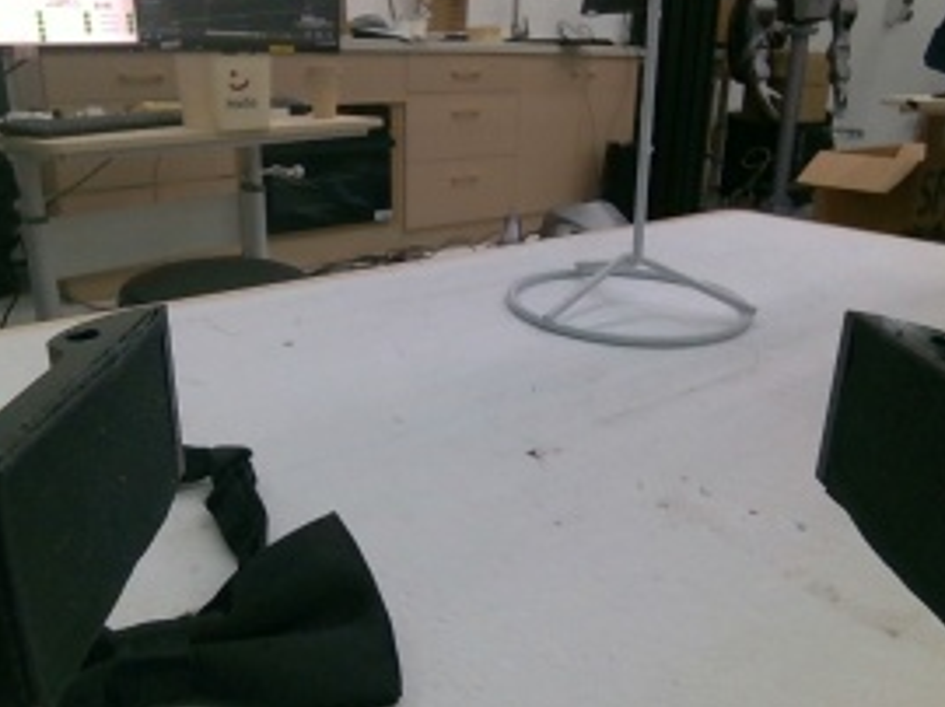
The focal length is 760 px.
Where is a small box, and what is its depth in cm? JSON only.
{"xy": [225, 89], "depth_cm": 146.8}
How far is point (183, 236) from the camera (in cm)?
198.2
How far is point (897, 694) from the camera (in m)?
0.171
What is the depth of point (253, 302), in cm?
44.5
